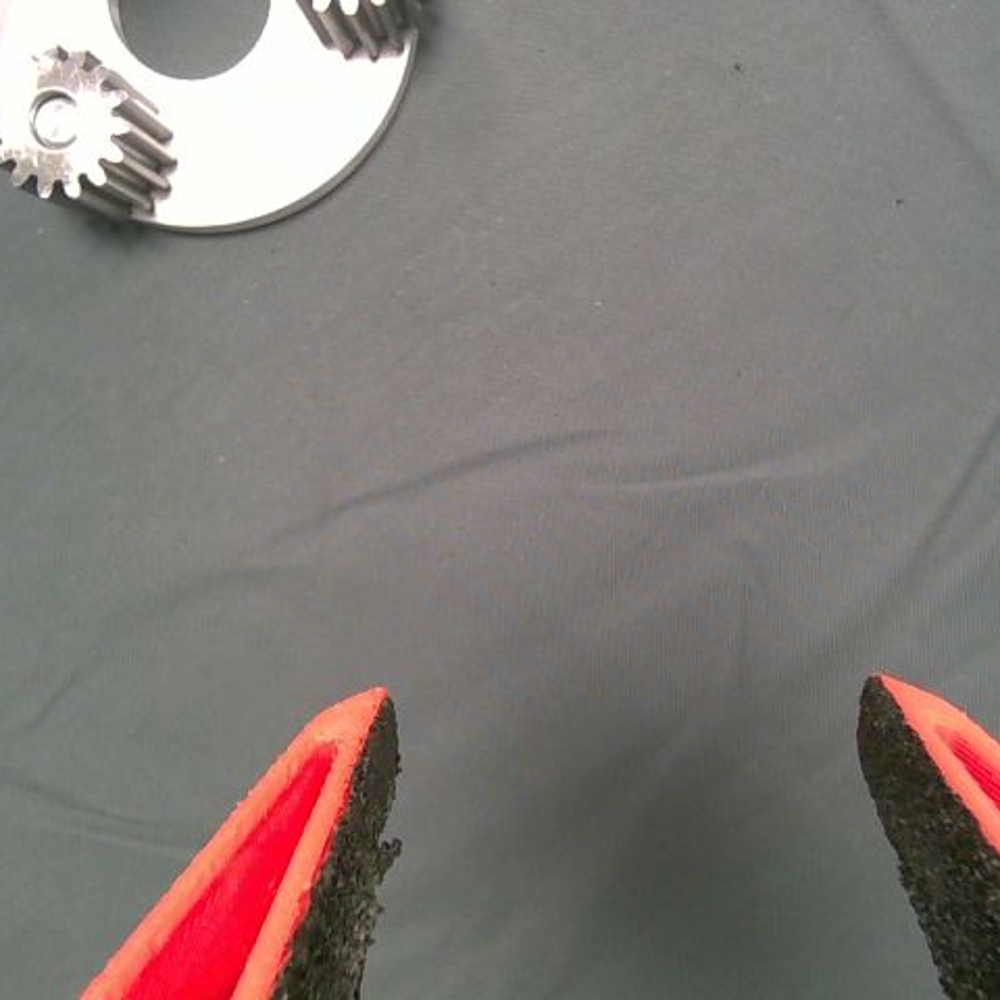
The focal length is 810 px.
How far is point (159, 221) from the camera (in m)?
0.244
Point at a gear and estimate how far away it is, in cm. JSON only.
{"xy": [76, 130], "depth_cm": 21.7}
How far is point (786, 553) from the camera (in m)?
0.259
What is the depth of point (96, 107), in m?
0.218
